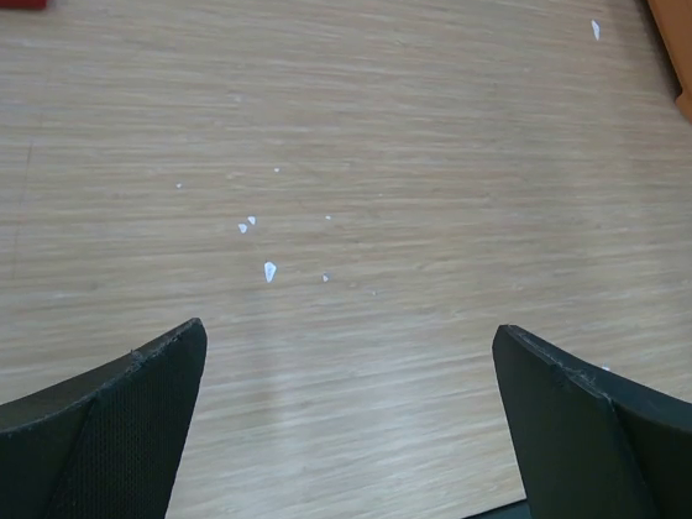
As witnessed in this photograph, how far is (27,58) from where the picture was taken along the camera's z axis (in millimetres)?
380

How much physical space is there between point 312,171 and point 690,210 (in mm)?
480

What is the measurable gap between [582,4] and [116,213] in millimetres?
611

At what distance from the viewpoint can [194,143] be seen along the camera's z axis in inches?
15.87

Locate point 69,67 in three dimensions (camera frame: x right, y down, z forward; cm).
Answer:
(-21.5, -15.0, 38.8)

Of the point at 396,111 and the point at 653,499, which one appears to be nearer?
the point at 653,499

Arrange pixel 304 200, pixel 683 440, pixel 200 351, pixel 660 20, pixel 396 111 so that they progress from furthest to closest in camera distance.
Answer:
pixel 660 20, pixel 396 111, pixel 304 200, pixel 200 351, pixel 683 440

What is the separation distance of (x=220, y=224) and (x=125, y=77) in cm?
14.3

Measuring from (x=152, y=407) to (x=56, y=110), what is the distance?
350mm

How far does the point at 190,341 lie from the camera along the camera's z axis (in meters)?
0.137

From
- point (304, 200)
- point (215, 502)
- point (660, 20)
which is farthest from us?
point (660, 20)

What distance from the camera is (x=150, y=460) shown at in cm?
10.9

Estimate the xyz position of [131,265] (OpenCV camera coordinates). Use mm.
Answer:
(-158, 4, 363)

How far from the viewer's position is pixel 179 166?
15.52 inches

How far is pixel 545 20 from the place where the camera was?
0.584 metres

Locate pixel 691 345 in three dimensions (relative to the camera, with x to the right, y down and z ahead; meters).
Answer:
(0.388, 0.096, 0.522)

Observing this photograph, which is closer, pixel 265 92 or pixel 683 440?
pixel 683 440

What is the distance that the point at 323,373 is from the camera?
38.5 cm

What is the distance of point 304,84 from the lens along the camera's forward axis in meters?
0.452

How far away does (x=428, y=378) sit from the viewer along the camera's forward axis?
1.353 feet

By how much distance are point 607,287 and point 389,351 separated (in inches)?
10.42

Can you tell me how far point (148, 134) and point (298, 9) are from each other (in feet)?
0.640
